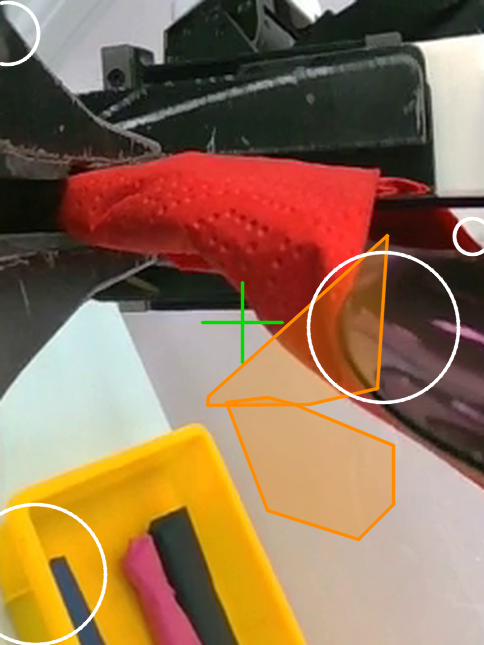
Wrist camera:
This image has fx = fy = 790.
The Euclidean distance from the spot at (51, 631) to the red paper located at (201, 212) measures 53.4 centimeters.
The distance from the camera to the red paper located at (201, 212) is 8.6 centimeters.
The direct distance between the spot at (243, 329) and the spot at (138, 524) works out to 22.5 centimeters.
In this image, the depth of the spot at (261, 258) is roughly 8.0 centimeters.
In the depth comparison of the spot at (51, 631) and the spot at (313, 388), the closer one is the spot at (51, 631).
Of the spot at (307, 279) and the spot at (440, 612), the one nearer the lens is the spot at (307, 279).
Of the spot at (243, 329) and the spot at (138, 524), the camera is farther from the spot at (243, 329).
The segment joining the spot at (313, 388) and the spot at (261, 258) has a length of 72.8 centimeters.
